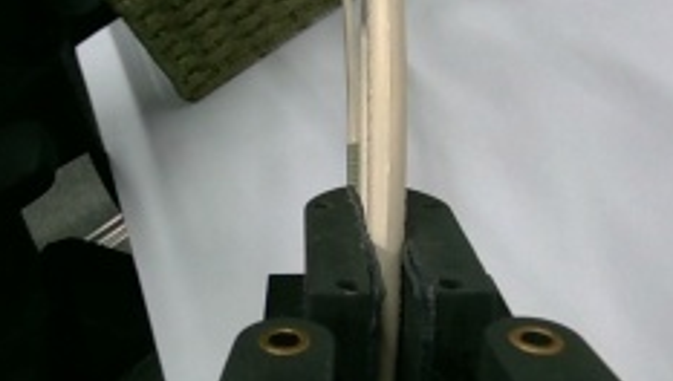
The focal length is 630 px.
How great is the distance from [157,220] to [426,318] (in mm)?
259

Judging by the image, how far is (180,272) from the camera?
0.283 metres

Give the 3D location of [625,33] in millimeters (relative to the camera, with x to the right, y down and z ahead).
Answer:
(121, -66, 268)

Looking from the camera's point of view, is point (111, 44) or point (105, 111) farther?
point (111, 44)

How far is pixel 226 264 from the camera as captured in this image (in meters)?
0.275

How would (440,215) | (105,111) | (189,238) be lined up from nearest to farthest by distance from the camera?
(440,215) → (189,238) → (105,111)

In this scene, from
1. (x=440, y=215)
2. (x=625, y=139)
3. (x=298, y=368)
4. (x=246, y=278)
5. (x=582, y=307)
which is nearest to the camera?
(x=298, y=368)

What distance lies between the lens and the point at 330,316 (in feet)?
0.255

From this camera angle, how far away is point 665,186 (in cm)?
21.4

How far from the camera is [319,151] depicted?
0.979 ft

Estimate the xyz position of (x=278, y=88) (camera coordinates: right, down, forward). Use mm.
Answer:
(-32, -56, 348)

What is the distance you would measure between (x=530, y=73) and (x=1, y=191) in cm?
32.0

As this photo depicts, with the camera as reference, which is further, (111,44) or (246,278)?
(111,44)

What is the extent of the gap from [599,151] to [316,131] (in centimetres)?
13.1

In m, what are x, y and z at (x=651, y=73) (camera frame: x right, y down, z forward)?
(0.122, -0.045, 0.248)

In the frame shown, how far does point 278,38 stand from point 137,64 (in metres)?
0.130

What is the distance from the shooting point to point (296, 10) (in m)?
0.363

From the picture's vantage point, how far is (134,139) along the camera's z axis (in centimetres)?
37.6

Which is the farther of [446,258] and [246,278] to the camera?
[246,278]

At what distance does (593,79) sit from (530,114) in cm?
2.9

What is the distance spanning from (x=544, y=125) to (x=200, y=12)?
19.6 cm

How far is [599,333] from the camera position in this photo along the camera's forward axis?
0.190 meters

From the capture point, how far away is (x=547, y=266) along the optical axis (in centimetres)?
21.2
